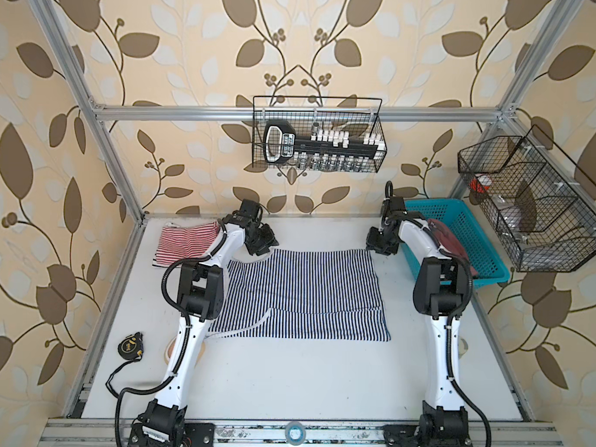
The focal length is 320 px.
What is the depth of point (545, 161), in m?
0.76
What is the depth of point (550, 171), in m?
0.75
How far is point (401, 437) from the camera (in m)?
0.75
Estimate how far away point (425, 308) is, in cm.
68.8
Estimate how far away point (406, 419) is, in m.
0.79
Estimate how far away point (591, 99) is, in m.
0.69
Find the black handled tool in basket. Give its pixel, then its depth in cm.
(281, 145), 85.7 cm
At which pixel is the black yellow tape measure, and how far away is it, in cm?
(131, 348), 87.3 cm
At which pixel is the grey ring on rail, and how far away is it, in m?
(295, 432), 0.767 m
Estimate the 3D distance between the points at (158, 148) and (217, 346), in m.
0.66
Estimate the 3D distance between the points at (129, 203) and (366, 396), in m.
1.03
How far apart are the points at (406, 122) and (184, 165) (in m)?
0.73
